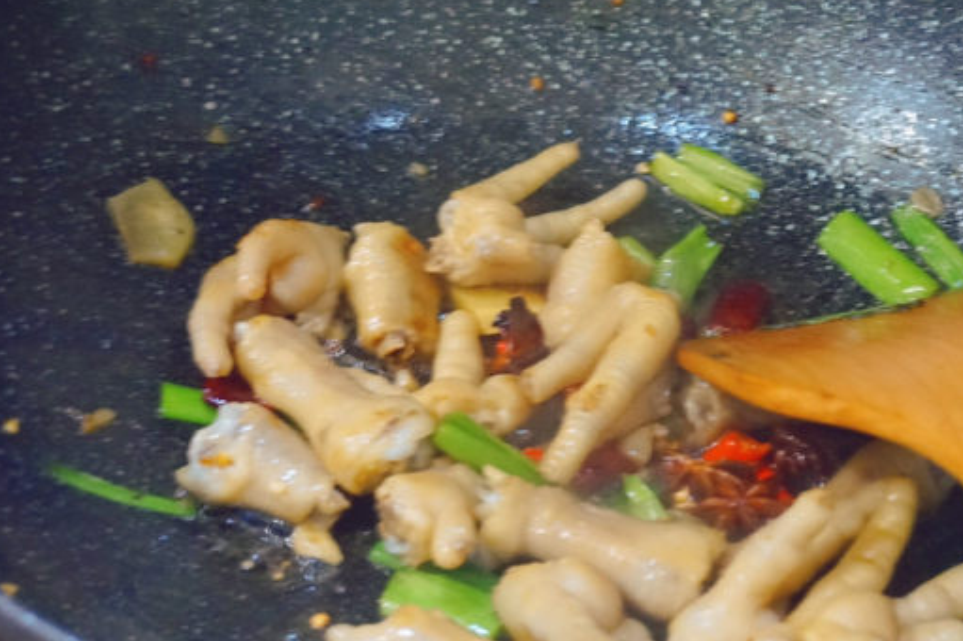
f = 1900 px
How long do you think the sliced scallion piece @ 121,493 is?
3cm
Quick one: depth of the sliced scallion piece @ 121,493?
40cm
